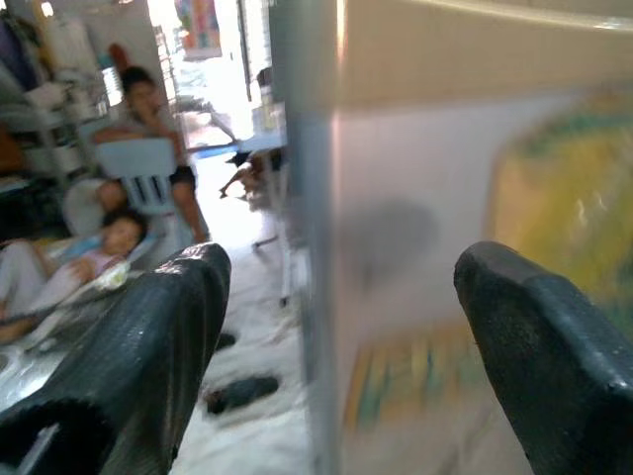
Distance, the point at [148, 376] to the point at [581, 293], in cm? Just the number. 7.4
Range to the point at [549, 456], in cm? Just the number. 6.7
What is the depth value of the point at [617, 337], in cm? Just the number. 6.1
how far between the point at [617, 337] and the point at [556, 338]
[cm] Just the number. 0.9
